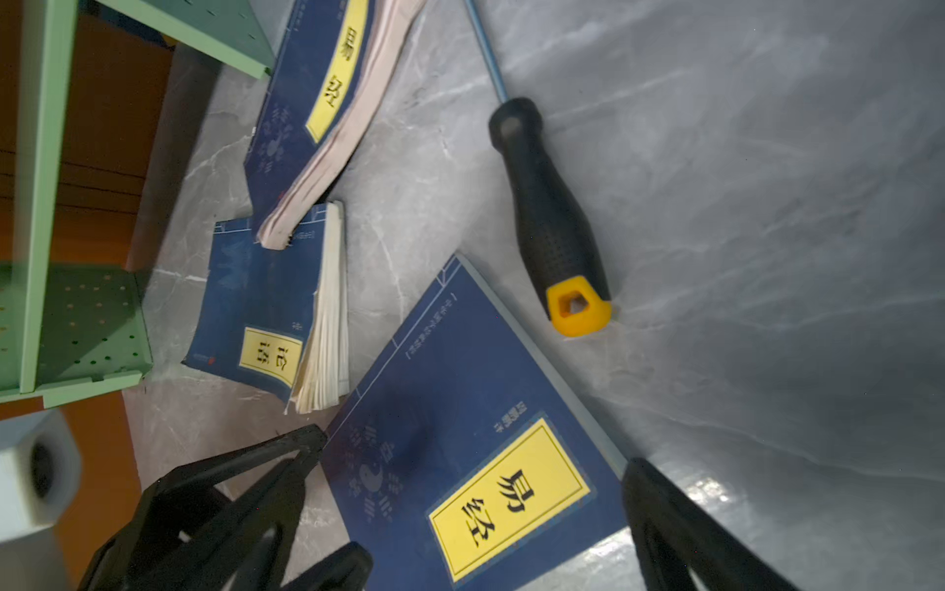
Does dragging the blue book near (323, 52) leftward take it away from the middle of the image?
Yes
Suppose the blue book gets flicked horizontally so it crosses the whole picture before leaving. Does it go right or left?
Right
